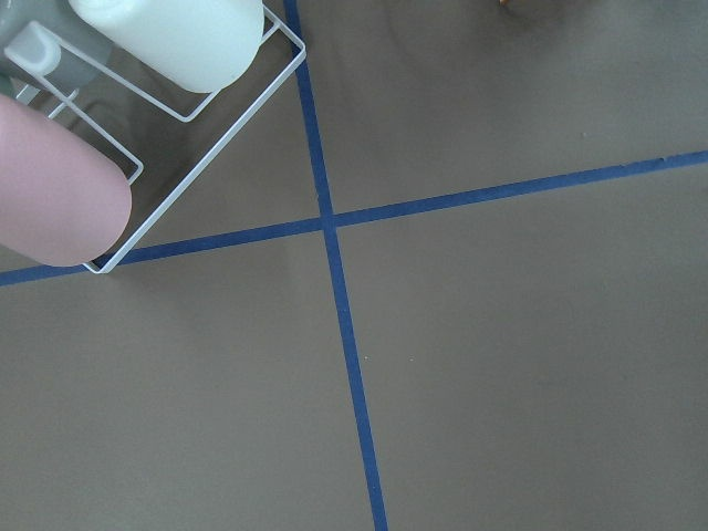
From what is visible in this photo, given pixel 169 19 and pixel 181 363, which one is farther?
pixel 181 363

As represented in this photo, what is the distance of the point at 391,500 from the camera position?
0.392m

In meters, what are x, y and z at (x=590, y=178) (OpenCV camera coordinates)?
(0.182, -0.069, 0.397)

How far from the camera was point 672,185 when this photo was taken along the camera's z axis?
39.9cm

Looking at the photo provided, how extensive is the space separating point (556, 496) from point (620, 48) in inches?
13.80

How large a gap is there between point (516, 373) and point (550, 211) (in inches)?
5.00

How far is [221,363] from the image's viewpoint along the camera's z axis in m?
0.388

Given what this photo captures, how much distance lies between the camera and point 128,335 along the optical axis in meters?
0.385

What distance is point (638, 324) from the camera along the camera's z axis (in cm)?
39.8

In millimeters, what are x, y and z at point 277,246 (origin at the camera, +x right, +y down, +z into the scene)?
(-59, -17, 389)

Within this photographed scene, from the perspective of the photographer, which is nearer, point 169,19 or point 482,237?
point 169,19

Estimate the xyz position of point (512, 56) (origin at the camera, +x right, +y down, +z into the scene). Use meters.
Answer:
(0.122, -0.163, 0.395)

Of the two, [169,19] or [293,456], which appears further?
[293,456]

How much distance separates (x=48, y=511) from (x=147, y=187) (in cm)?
25.4

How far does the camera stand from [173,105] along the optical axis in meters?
0.386

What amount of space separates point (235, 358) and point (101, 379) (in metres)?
0.101

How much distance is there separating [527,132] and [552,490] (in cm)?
27.7

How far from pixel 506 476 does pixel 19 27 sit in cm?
41.5

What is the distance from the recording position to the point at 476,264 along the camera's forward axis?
0.394 m

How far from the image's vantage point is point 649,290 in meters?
0.399

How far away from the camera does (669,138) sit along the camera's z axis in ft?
1.310
